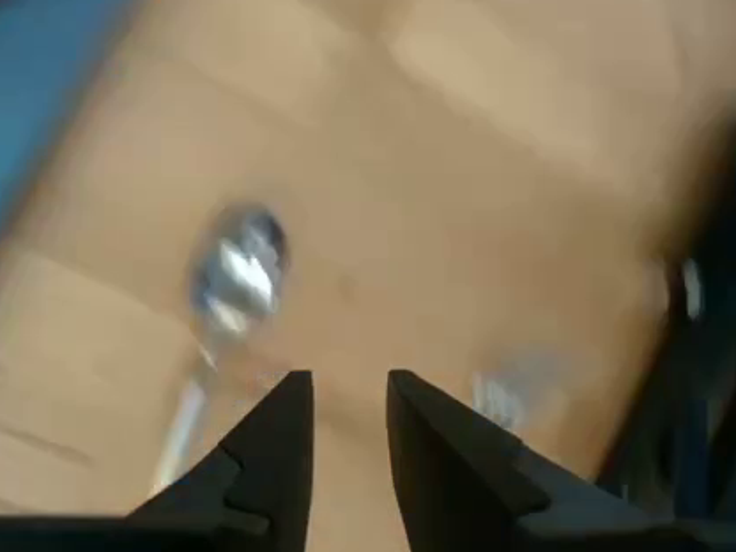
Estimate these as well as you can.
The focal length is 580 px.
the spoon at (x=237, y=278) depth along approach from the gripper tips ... 135 mm.
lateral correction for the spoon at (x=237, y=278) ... Left.
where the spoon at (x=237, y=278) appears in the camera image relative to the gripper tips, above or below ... Above.
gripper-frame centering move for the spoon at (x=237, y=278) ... 38 mm to the left, 23 mm down.
